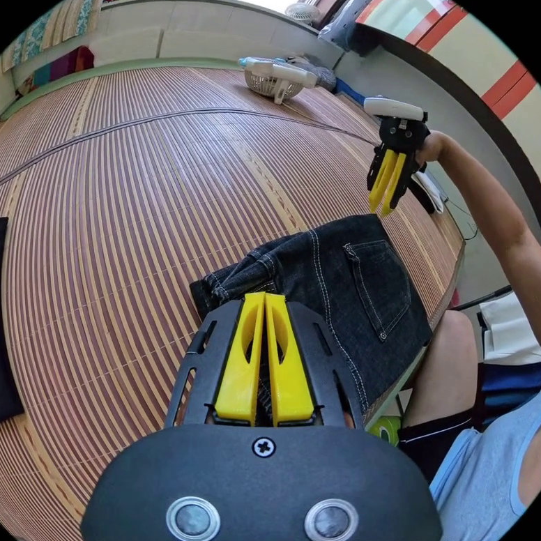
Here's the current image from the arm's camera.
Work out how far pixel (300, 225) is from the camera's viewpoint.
Approximately 34.3 centimeters.

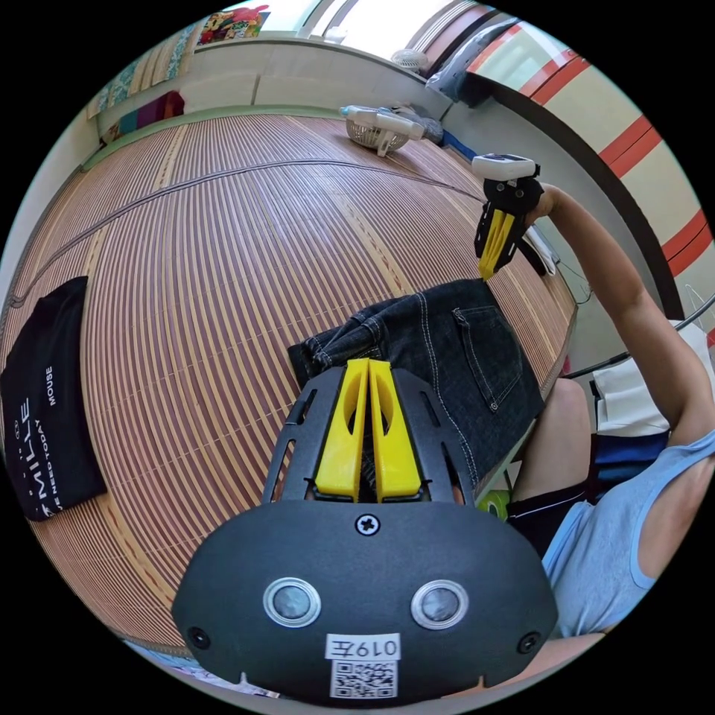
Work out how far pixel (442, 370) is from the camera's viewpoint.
Approximately 26.1 centimeters.

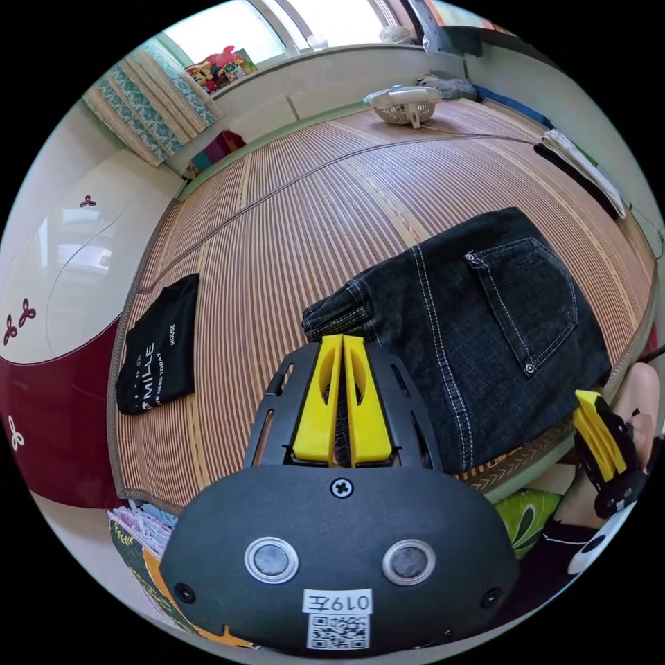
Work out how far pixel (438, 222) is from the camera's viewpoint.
Approximately 27.4 centimeters.

